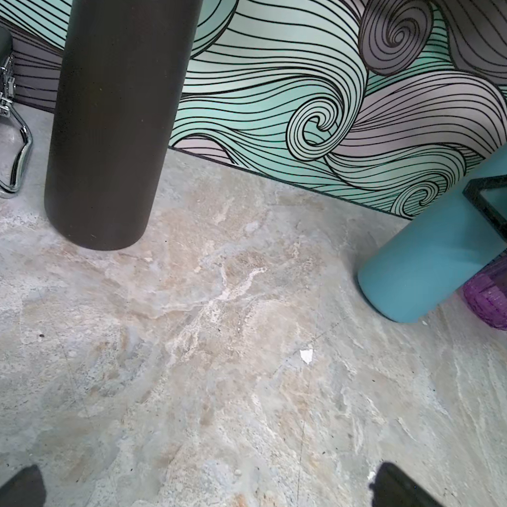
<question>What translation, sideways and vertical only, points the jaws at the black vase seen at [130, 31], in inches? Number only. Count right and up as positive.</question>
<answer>-1.9, +5.1</answer>
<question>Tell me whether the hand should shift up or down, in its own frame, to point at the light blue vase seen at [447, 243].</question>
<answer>down</answer>
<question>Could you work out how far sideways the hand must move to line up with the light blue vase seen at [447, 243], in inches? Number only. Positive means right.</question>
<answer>+10.9</answer>
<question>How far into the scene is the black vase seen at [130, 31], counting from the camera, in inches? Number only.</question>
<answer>8.0</answer>
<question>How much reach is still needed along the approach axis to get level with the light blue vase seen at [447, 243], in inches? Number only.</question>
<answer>11.7</answer>
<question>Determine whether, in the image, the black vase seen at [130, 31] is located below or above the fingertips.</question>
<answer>above</answer>
